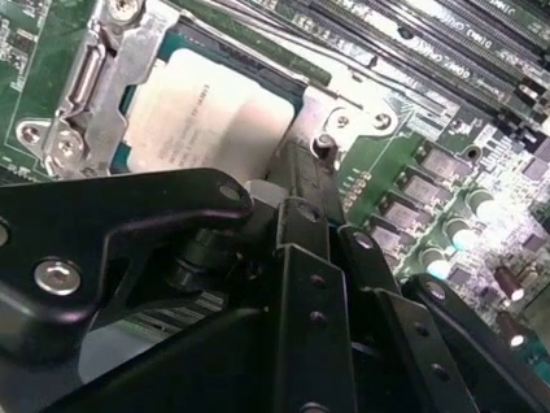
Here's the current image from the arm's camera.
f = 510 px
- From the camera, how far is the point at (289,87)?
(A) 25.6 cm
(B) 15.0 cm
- (B) 15.0 cm
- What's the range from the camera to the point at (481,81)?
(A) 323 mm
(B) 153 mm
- (B) 153 mm
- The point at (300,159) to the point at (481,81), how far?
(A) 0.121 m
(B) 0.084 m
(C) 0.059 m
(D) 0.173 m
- (C) 0.059 m
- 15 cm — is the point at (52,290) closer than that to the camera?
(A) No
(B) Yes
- (B) Yes
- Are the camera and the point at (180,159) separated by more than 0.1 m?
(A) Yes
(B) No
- (A) Yes
